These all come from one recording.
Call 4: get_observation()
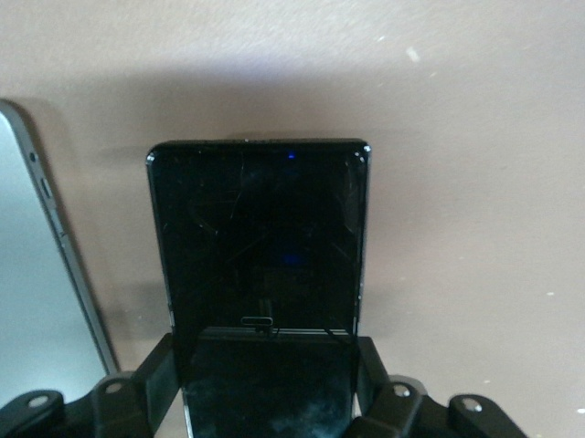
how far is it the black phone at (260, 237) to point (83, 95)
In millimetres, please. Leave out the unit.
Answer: 85
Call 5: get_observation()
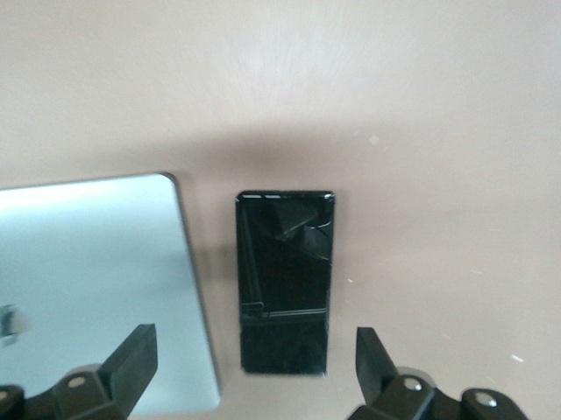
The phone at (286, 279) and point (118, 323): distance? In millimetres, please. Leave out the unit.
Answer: 138
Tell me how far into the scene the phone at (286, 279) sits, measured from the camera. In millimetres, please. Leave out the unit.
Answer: 252
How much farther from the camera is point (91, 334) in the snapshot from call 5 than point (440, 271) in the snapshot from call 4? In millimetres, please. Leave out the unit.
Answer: 103
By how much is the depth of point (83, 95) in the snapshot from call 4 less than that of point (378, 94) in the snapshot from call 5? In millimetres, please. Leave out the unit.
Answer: 94
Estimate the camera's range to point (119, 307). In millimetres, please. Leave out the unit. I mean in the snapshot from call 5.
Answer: 262
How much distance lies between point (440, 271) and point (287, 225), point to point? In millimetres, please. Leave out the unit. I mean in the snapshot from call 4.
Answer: 89
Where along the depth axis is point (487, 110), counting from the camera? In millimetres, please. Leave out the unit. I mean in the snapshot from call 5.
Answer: 225
